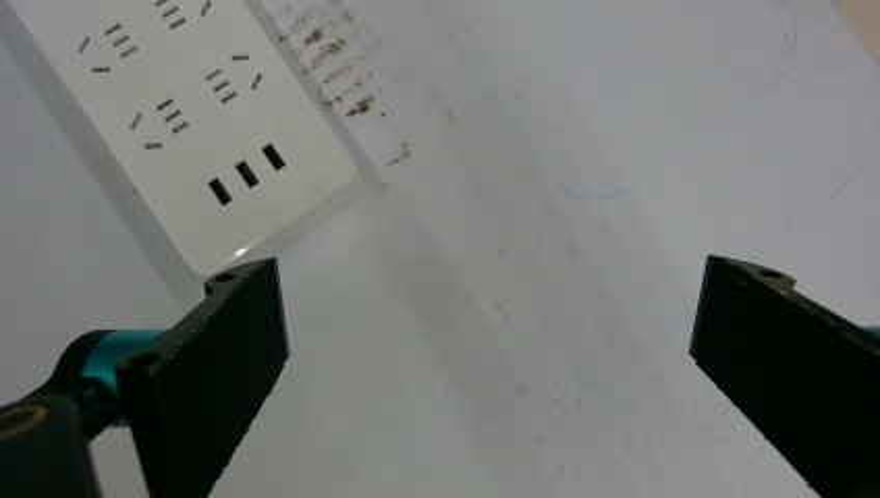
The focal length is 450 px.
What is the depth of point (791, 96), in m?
0.246
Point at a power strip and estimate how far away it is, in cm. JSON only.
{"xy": [196, 104], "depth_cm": 20.0}
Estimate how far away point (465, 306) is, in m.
0.230
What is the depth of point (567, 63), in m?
0.243
